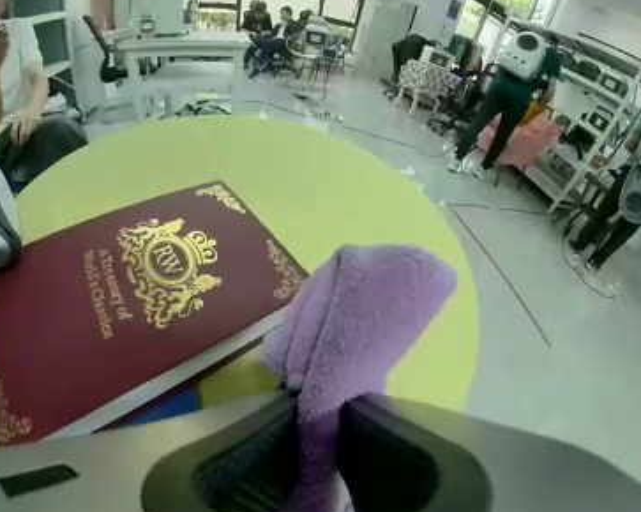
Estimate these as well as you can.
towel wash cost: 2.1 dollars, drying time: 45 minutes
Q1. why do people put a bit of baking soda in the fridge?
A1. it helps absorb unpleasant smells.

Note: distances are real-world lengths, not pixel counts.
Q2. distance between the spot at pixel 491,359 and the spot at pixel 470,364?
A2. 1.257 m

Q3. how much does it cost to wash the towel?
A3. washing the towel costs 2.1 dollars.

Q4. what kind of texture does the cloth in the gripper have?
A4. it looks soft and fuzzy, like terry or microfiber towelling.

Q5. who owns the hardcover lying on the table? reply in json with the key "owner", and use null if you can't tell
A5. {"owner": null}

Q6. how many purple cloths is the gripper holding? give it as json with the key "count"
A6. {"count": 1}

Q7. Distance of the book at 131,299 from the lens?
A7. 0.153 m

